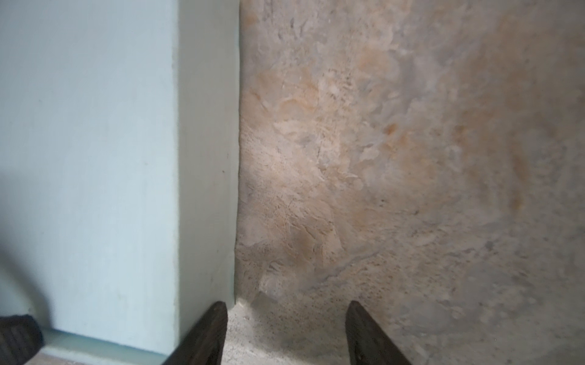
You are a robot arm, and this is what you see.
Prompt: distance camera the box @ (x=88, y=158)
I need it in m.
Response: Estimated at 0.079m.

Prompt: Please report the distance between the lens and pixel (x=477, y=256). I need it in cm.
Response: That's 8.6cm.

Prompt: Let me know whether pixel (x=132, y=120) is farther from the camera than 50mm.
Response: Yes

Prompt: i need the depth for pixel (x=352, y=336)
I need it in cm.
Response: It's 8.4cm away.

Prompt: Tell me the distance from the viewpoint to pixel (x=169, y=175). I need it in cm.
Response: 7.2cm or so.

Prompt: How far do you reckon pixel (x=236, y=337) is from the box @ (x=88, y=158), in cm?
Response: Roughly 10.4cm.

